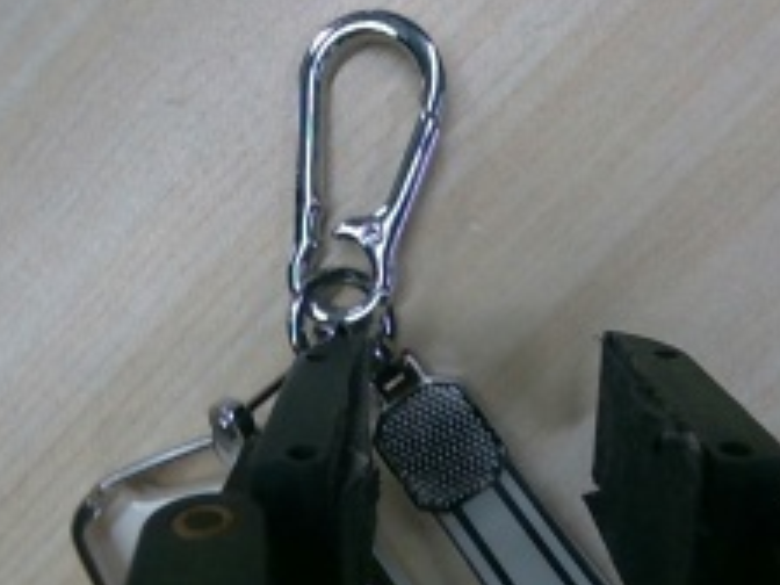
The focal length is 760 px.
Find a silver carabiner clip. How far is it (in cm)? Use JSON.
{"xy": [370, 26], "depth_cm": 11.1}
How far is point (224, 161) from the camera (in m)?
0.115
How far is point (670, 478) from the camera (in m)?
0.077
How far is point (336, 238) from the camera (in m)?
0.117
